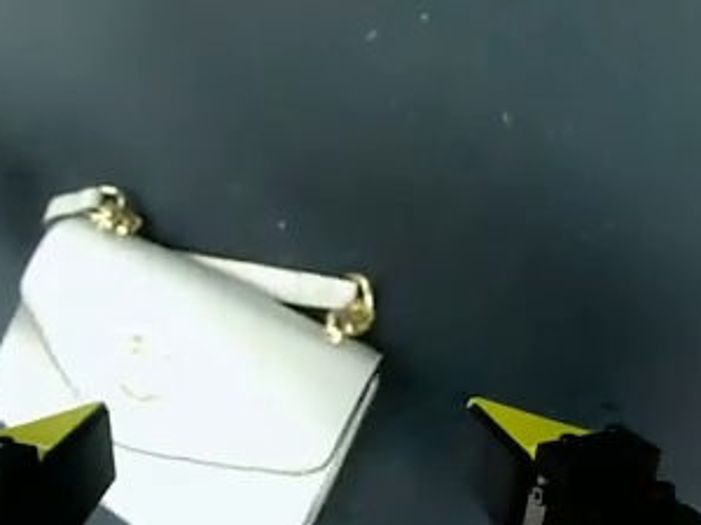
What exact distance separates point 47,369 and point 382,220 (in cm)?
20.0

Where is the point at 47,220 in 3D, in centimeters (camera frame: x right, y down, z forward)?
(-19.1, -2.4, 27.1)

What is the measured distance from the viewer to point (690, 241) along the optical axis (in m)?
0.22

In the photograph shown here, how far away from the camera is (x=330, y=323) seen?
0.767ft

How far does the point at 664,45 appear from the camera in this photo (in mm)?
236

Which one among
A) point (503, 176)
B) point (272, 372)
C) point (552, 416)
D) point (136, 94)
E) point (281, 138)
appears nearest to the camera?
point (272, 372)

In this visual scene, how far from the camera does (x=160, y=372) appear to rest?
216mm

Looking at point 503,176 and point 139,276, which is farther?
point 503,176

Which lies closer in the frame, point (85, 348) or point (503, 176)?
point (85, 348)

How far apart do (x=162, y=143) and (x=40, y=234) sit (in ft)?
0.40

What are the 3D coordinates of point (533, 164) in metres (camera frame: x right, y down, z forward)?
(0.098, -0.050, 0.247)

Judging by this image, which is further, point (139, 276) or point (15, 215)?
point (15, 215)

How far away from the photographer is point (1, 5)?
36.1 cm

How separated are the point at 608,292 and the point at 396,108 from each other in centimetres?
15.2

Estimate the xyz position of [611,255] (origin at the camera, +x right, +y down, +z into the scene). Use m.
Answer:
(0.136, -0.001, 0.233)

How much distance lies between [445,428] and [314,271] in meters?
0.11

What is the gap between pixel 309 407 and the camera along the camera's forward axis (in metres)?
0.20

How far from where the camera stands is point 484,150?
0.830 feet

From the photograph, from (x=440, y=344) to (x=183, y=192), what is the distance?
17.4 centimetres

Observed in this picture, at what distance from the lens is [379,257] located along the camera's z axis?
10.17 inches

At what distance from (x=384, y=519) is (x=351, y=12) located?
0.29 metres

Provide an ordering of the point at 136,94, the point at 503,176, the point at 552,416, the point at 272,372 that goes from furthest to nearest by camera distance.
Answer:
1. the point at 136,94
2. the point at 503,176
3. the point at 552,416
4. the point at 272,372

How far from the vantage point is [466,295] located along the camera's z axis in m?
0.25
